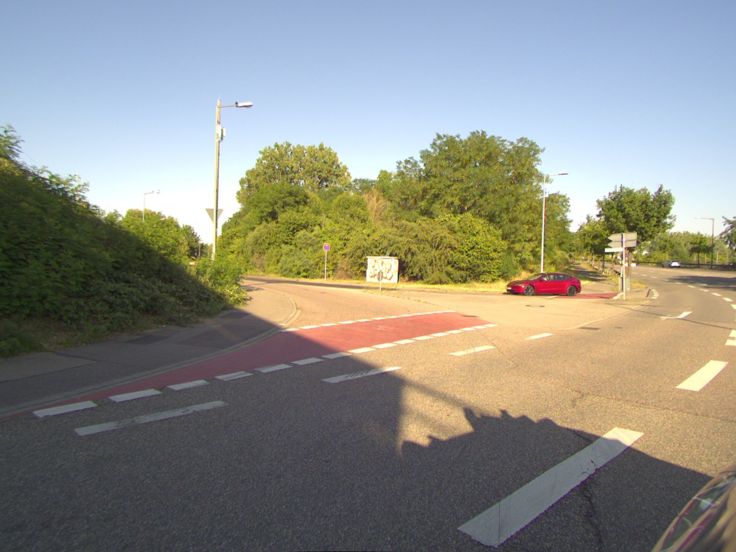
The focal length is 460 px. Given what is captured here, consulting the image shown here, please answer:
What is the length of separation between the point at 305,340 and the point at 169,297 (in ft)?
12.6

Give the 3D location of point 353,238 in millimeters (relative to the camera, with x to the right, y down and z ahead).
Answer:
(-1229, -3080, 39144)

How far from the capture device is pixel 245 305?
47.7ft

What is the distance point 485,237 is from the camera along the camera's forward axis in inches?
1457

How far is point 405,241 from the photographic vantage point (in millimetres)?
36308

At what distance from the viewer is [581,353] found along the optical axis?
864 cm

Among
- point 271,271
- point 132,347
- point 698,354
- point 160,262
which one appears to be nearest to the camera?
point 132,347

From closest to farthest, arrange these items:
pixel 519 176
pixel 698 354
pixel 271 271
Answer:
pixel 698 354, pixel 271 271, pixel 519 176

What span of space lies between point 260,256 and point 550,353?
39.5m

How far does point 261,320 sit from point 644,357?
832 centimetres

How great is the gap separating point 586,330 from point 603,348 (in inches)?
120

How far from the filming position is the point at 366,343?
9059 millimetres

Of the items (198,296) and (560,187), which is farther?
(560,187)

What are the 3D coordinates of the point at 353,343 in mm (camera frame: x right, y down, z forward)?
(-304, 1282, 9047)

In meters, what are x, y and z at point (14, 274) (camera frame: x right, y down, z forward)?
(-6.48, -0.03, 8.01)

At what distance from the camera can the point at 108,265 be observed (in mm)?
10306

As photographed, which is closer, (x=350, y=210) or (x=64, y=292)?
(x=64, y=292)

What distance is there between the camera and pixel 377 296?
69.9 ft

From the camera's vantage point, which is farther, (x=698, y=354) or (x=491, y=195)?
(x=491, y=195)

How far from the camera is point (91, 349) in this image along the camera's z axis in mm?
7395

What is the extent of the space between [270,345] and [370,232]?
3527 cm

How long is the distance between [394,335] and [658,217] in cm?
3425

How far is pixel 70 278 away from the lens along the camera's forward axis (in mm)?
8662
